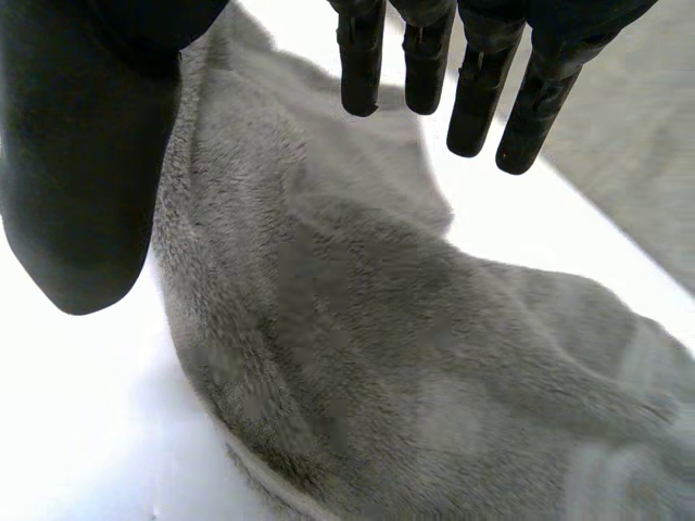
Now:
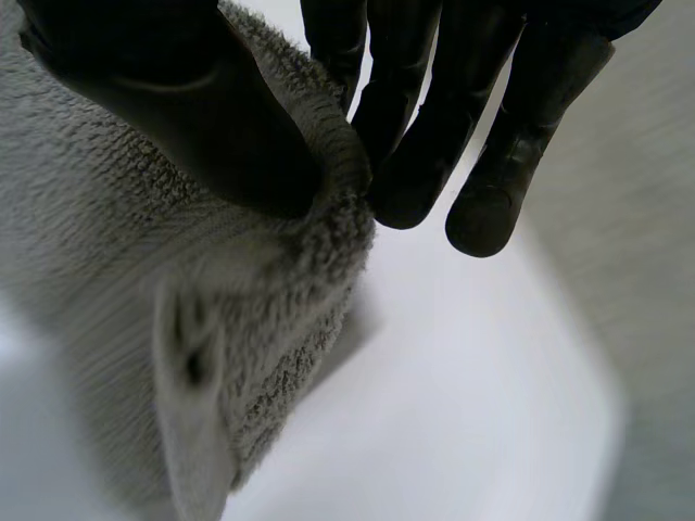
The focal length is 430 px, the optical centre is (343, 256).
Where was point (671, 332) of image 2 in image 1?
out of view
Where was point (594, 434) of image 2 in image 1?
out of view
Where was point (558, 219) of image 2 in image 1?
out of view
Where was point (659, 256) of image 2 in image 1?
out of view
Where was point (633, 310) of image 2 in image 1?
out of view
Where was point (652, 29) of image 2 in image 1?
out of view
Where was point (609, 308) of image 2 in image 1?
out of view
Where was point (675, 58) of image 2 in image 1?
out of view
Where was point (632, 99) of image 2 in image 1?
out of view
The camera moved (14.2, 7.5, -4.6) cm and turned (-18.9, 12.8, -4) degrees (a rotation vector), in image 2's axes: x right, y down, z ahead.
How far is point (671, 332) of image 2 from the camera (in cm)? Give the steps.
Same point in image 1: out of view, so can't triangulate
Estimated depth ≈ 53.7 cm
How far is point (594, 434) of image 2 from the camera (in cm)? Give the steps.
Same point in image 1: out of view, so can't triangulate
Estimated depth ≈ 54.2 cm
